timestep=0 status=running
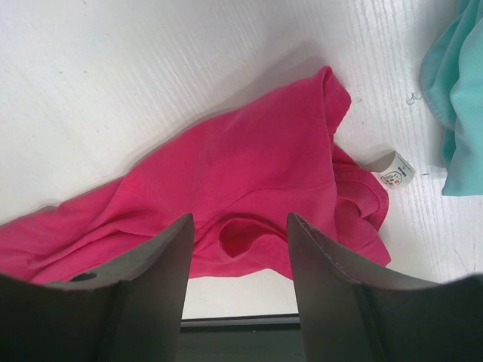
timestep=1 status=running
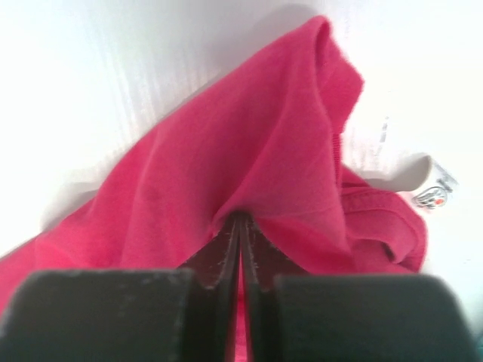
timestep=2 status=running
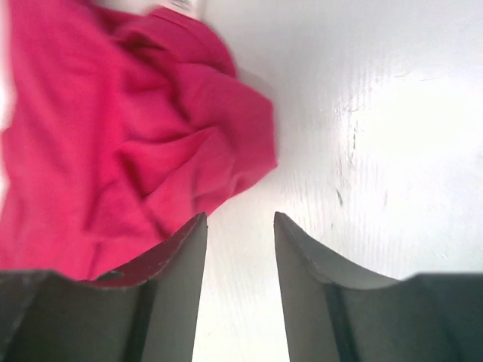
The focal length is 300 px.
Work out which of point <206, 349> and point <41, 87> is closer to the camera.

point <41, 87>

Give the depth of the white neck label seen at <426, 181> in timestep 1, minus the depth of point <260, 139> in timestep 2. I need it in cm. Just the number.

-4.9

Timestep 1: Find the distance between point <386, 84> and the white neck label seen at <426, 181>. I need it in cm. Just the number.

5.8

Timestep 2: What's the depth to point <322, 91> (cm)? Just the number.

19.7

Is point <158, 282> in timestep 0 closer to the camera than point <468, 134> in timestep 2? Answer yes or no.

yes

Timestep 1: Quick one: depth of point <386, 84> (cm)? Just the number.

13.2

